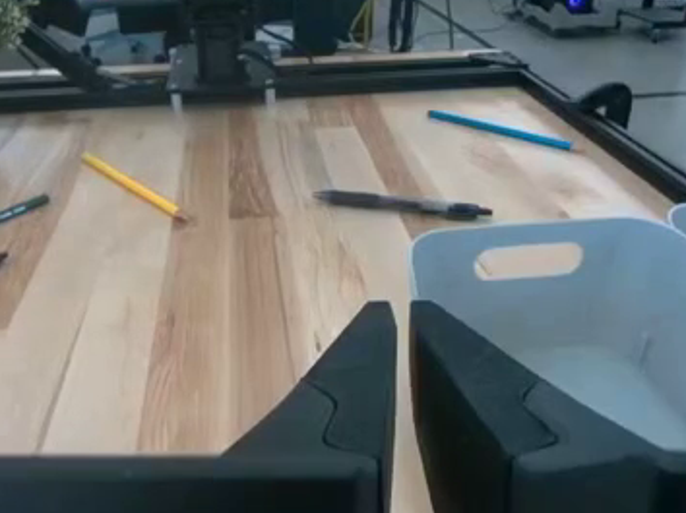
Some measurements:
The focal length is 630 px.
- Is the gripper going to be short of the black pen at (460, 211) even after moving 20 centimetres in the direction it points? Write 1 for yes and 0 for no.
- 1
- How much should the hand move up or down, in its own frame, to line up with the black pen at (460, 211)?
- 11.5 centimetres down
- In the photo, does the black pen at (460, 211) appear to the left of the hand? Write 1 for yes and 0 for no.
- 0
